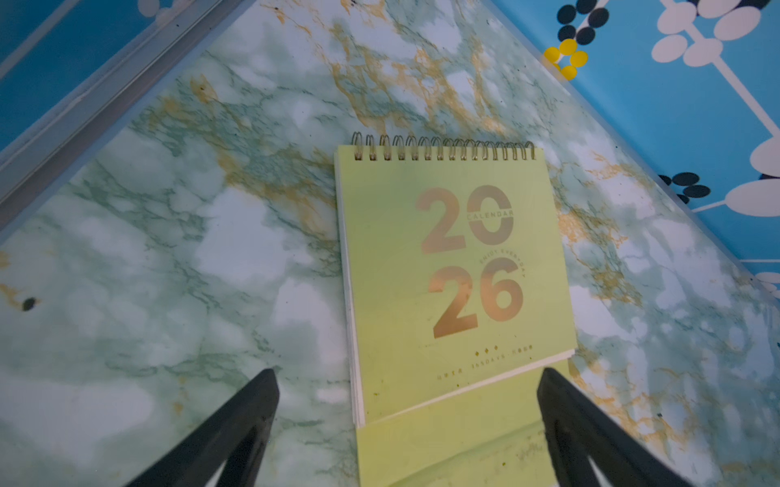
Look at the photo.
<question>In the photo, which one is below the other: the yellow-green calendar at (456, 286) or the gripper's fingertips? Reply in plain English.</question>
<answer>In the photo, the gripper's fingertips are below the yellow-green calendar at (456, 286).</answer>
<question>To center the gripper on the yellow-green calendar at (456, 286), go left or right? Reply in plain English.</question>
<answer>Aligning the TCP with the yellow-green calendar at (456, 286) requires a shift to the right.</answer>
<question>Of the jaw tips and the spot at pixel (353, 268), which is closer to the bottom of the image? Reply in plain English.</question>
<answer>The jaw tips are nearer the bottom of the image than the spot at pixel (353, 268).</answer>
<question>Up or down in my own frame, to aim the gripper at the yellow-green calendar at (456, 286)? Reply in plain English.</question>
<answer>To aim directly at the yellow-green calendar at (456, 286), the end effector must shift, in its own frame, down.</answer>
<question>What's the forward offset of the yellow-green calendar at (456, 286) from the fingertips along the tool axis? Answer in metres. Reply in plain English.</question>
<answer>Measured along the approach axis, the fingertips are short of the yellow-green calendar at (456, 286) by 0.079 metres.</answer>
